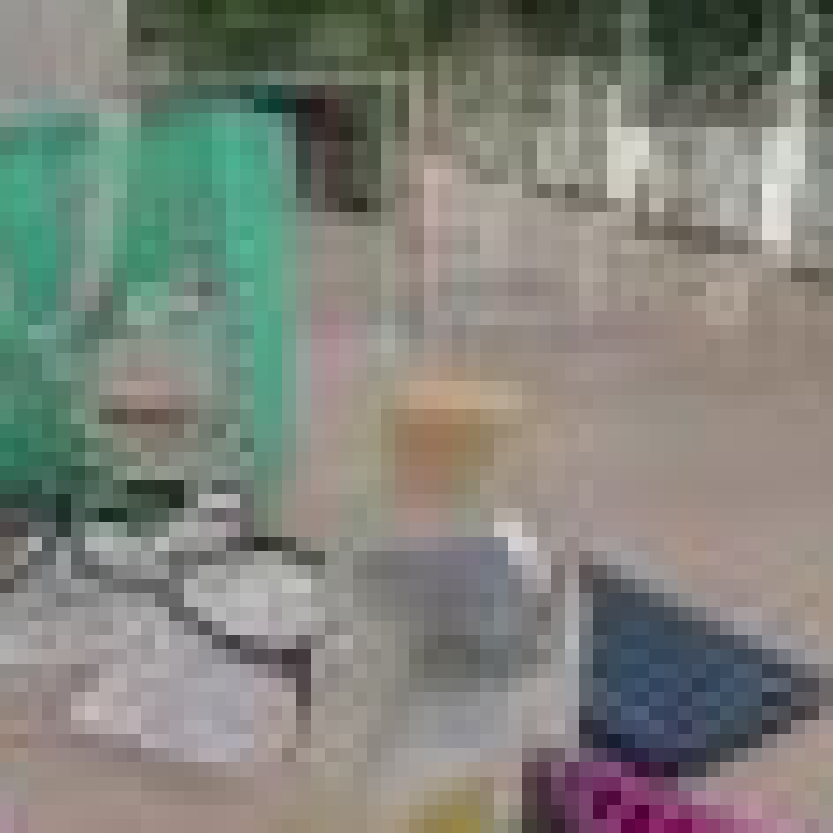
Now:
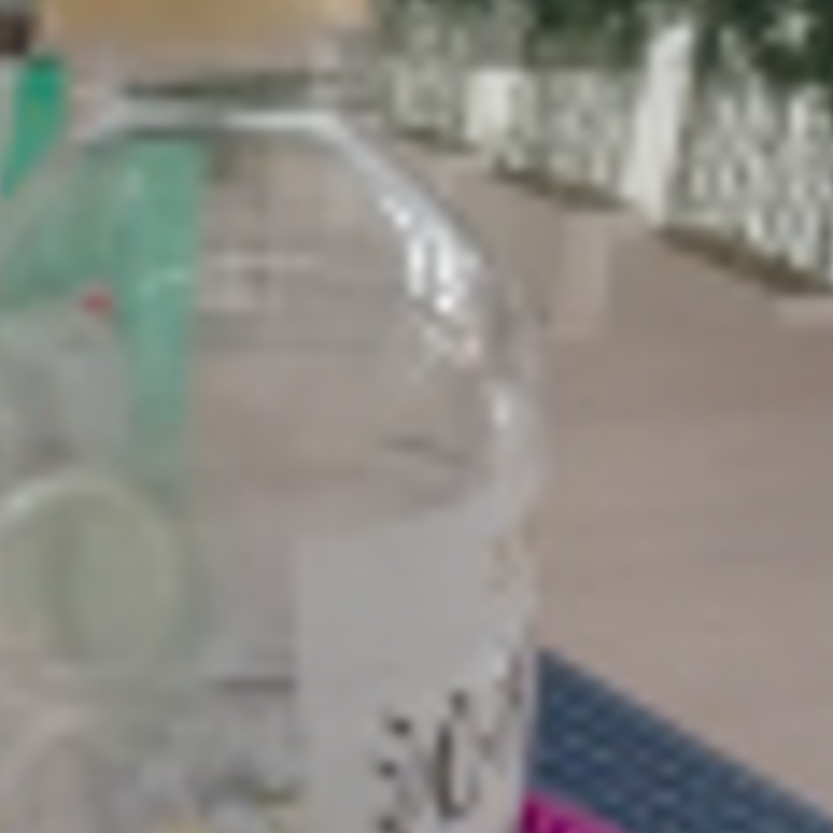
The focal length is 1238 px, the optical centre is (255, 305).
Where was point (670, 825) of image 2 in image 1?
[660, 665]
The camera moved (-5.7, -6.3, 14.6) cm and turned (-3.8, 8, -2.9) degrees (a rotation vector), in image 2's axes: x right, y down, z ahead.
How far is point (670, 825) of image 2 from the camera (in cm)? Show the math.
In image 1: (660, 665)
Lens distortion: too large to triangulate
Estimated depth: about 43.6 cm
